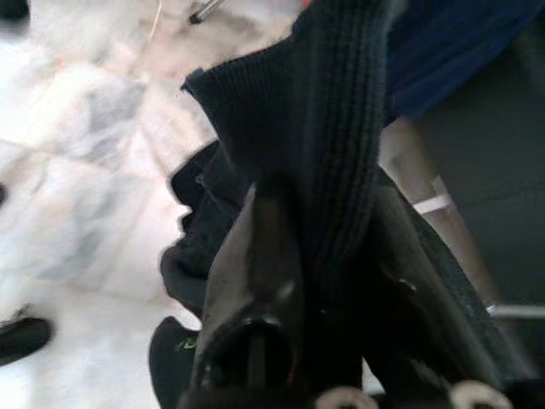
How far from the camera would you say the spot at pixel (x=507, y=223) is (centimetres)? 89.7 centimetres
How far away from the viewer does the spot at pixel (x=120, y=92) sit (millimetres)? 896 millimetres
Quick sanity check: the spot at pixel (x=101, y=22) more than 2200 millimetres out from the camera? No
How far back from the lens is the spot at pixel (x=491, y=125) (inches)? 33.8 inches
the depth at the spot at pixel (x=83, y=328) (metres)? 0.727 metres
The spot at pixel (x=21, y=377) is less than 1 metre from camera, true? Yes
